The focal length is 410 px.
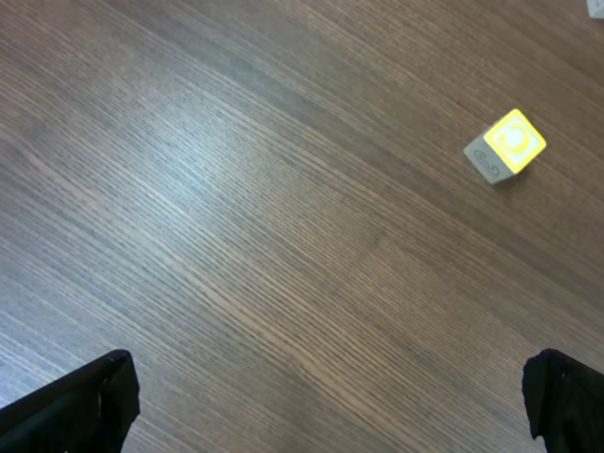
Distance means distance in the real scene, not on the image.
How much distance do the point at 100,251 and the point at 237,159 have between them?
0.319 feet

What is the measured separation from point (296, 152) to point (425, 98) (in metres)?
0.095

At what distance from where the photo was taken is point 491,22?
10.89 inches

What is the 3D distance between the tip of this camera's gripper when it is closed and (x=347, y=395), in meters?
0.164

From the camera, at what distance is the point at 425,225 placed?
10.11 inches

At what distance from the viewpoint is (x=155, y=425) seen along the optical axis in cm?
23.9

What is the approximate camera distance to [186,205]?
0.841ft

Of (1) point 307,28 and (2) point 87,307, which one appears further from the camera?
(1) point 307,28

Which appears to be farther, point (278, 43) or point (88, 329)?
point (278, 43)

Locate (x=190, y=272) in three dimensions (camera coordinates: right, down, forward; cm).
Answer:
(-6.6, 2.7, 25.1)

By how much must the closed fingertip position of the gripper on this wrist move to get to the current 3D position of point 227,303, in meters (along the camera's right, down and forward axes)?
(-0.052, 0.012, 0.154)

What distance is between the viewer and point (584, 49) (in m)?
0.275

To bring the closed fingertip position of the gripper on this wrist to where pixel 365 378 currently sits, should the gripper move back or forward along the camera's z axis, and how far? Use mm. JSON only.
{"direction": "forward", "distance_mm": 149}

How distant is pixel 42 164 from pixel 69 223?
4.0 centimetres

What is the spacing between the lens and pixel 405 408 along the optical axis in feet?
0.794

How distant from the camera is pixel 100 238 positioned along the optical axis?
0.253m

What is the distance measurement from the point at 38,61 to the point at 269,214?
0.172m

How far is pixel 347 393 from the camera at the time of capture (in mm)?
243

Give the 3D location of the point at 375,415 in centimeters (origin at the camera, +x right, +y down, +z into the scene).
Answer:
(4.5, 11.4, 24.2)

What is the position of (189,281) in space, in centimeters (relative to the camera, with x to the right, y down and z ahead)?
(-6.6, 3.3, 25.0)

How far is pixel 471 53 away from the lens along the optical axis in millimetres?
273

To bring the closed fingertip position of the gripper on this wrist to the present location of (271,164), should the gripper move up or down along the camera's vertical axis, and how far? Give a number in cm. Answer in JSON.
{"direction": "up", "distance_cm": 7.3}

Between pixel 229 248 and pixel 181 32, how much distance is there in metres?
0.144

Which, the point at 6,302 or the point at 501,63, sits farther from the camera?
the point at 501,63

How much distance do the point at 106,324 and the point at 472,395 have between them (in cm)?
22.4
